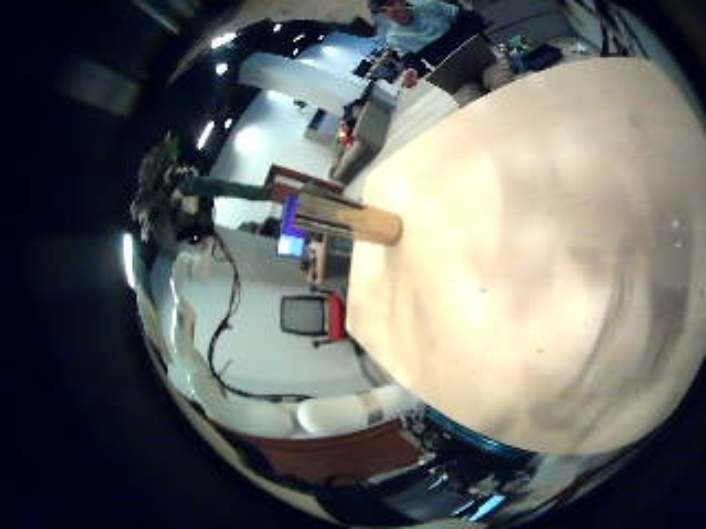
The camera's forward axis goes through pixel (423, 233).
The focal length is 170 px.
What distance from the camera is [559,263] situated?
0.612 ft

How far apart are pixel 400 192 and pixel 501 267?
391 millimetres

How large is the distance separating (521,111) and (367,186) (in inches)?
27.51

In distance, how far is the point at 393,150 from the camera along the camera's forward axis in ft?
7.498

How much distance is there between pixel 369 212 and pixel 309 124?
157.13 inches

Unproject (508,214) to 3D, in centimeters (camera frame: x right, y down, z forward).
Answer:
(14.2, -3.0, 25.9)

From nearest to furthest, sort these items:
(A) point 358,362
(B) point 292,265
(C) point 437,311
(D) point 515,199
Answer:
(D) point 515,199
(C) point 437,311
(A) point 358,362
(B) point 292,265

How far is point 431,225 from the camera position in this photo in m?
0.390

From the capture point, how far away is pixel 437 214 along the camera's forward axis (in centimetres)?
38.3

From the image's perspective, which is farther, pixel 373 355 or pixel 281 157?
pixel 281 157

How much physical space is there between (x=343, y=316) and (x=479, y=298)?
165.7 cm

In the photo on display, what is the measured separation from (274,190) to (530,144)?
439.9 centimetres

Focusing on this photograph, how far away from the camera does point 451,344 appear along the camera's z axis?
0.277 metres

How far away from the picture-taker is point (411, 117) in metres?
2.179

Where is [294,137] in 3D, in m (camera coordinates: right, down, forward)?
(-2.998, -2.204, 2.844)

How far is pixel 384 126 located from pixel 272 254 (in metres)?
2.757

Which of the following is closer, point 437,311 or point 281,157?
point 437,311

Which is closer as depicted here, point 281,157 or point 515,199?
point 515,199

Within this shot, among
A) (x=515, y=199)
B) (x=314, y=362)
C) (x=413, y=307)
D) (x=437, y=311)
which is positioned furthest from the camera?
(x=314, y=362)

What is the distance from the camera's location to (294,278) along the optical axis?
82.19 inches

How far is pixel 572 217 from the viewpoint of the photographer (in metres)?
0.183

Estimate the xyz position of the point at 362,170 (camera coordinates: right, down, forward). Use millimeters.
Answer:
(-1213, -1233, 3053)

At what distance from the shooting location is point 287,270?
2021 millimetres
